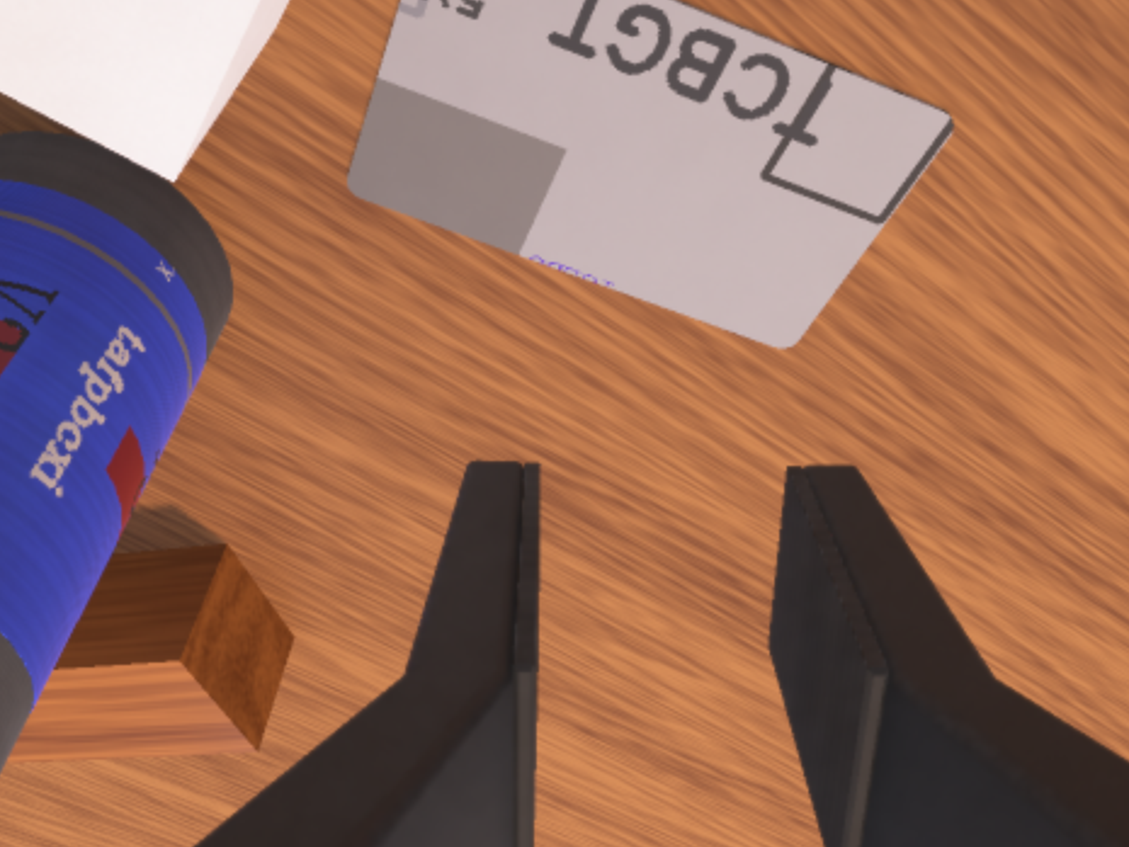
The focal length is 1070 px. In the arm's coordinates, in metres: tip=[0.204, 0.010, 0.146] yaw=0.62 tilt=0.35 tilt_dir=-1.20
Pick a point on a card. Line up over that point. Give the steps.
Card: at (630, 134)
Spot straight below the gripper: (671, 84)
Offset right in the picture ≈ -0.006 m
Offset up in the picture ≈ -0.010 m
Picture right, in the arm's axes = (cos(yaw), sin(yaw)) = (cos(0.62), sin(0.62)) = (0.814, 0.581)
Picture up, in the arm's axes = (-sin(yaw), cos(yaw)) = (-0.581, 0.814)
Move = offset right × picture right + offset up × picture up = -0.006 × (0.814, 0.581) + (-0.010) × (-0.581, 0.814) = (0.001, -0.012) m
Target = tip + move = (0.204, 0.010) + (0.001, -0.012) = (0.205, -0.002) m
Distance to move = √(0.001² + (-0.012)²) = 0.012 m
Lined up before moving (within 0.02 m)? 0.012 < 0.02, so yes
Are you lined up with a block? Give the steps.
Block: at (163, 663)
Spot straight below the gripper: (671, 84)
Offset right in the picture ≈ -0.099 m
Offset up in the picture ≈ -0.131 m
Picture right, in the arm's axes = (cos(yaw), sin(yaw)) = (cos(0.62), sin(0.62)) = (0.814, 0.581)
Picture up, in the arm's axes = (-sin(yaw), cos(yaw)) = (-0.581, 0.814)
Move = offset right × picture right + offset up × picture up = -0.099 × (0.814, 0.581) + (-0.131) × (-0.581, 0.814) = (-0.004, -0.164) m
Target = tip + move = (0.204, 0.010) + (-0.004, -0.164) = (0.200, -0.154) m
Distance to move = √((-0.004)² + (-0.164)²) = 0.164 m
Lined up (within 0.02 m)? 0.164 ≥ 0.02, so no
